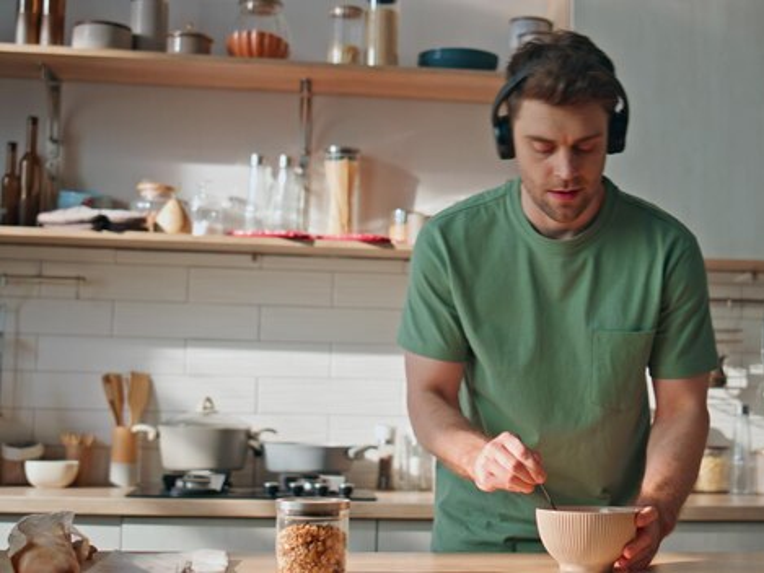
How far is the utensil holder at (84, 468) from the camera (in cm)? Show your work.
Edge pixels: (79, 444), (79, 485)
Real size across the line of sight ≈ 12.1 cm
Size in pixels = 485 - 444 = 41 px
Focal length ≈ 1320 px
Distance from the camera = focal length · real size / size in pixels = 1320 · 12.1 / 41 = 389.6 cm
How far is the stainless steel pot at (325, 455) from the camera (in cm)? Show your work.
Edge pixels: (262, 448), (375, 448)
Real size across the line of sight ≈ 32.8 cm
Size in pixels = 375 - 262 = 113 px
Distance from the camera = focal length · real size / size in pixels = 1320 · 32.8 / 113 = 383.2 cm
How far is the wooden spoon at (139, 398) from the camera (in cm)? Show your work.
Edge pixels: (138, 371), (135, 425)
Real size across the line of sight ≈ 16.2 cm
Size in pixels = √((138 - 135)² + (425 - 371)²) = 54 px
Distance from the camera = focal length · real size / size in pixels = 1320 · 16.2 / 54 = 396.0 cm
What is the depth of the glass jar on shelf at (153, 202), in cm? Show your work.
Edge pixels: (167, 183), (147, 230)
Real size across the line of sight ≈ 15.2 cm
Size in pixels = √((167 - 147)² + (230 - 183)²) = 51 px
Distance from the camera = focal length · real size / size in pixels = 1320 · 15.2 / 51 = 393.4 cm
